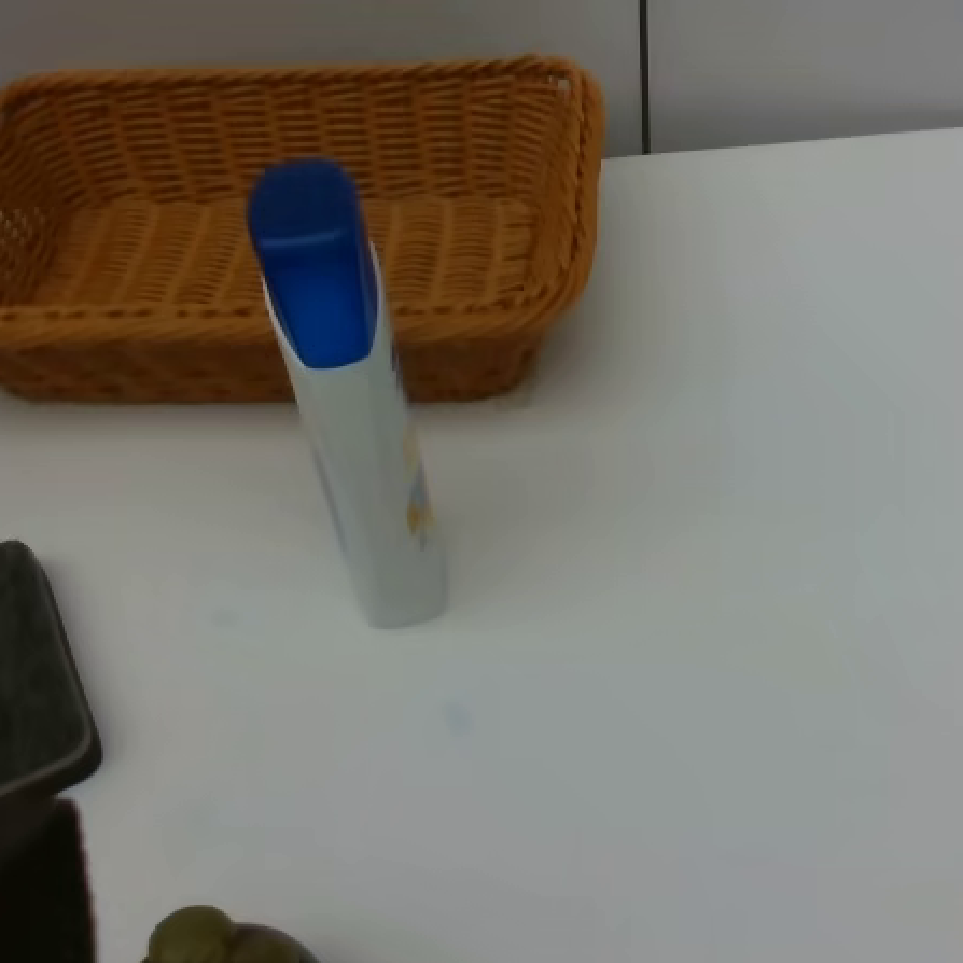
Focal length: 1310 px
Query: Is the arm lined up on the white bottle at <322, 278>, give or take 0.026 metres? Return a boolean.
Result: false
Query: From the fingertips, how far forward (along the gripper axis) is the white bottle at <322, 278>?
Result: about 10.1 inches
